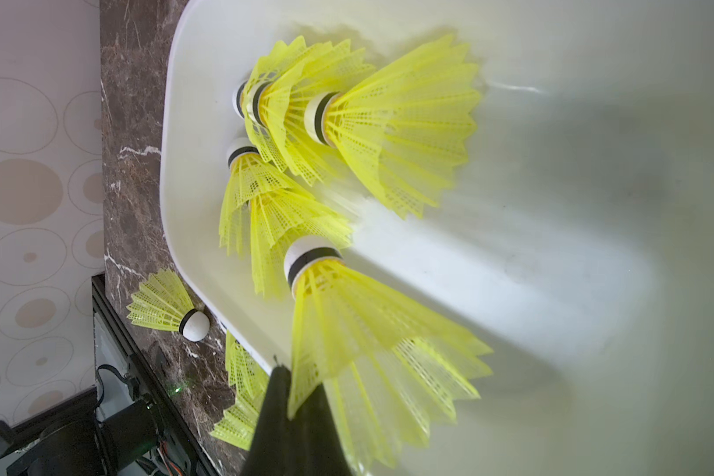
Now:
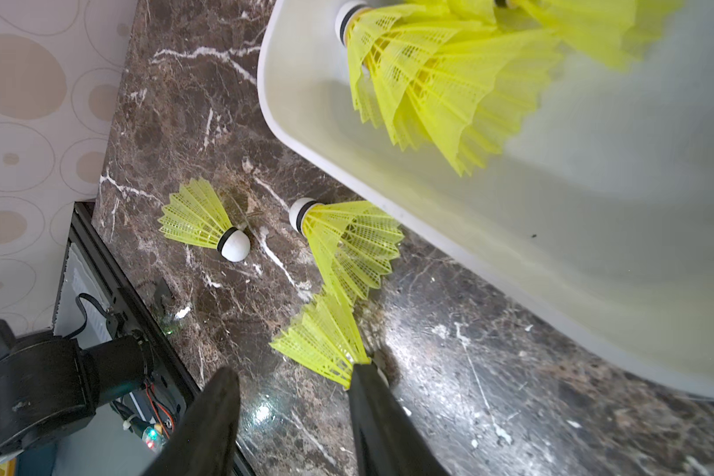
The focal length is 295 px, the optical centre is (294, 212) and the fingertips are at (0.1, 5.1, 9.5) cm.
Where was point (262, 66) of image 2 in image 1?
[163, 204]
